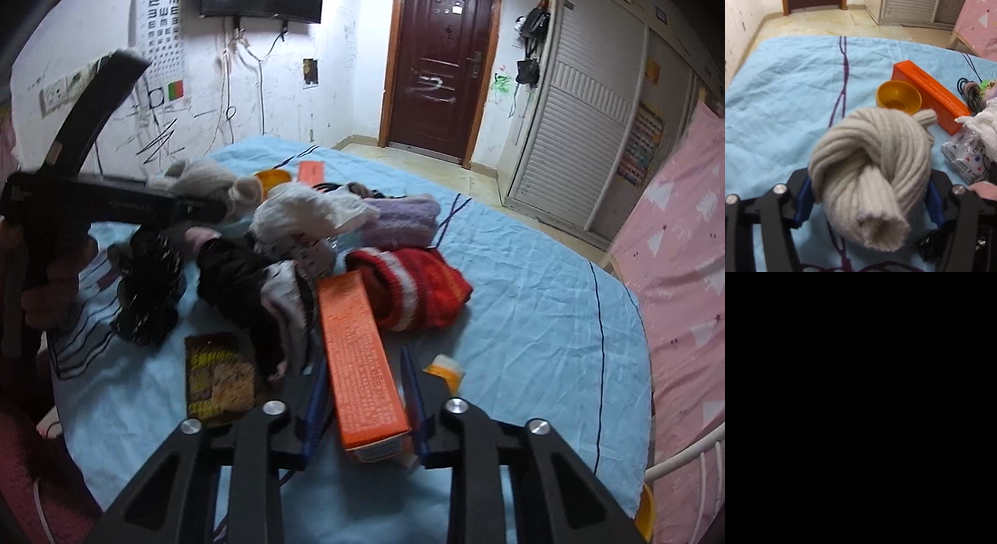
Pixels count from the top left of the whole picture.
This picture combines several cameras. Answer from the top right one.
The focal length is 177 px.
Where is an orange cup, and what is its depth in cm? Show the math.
Pixel: (899, 100)
Edge pixels: (877, 90), (922, 101)
Size in pixels = sqrt((922 - 877)^2 + (101 - 90)^2) = 46 px
Physical size ≈ 4.1 cm
Depth = focal length * physical size / size in pixels = 177 * 4.1 / 46 = 15.8 cm
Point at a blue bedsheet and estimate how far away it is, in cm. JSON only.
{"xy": [775, 104], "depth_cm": 15.7}
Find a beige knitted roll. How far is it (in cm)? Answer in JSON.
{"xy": [867, 162], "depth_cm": 8.2}
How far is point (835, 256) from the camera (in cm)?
8.7
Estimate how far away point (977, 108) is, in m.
0.155
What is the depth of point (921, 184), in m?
0.077
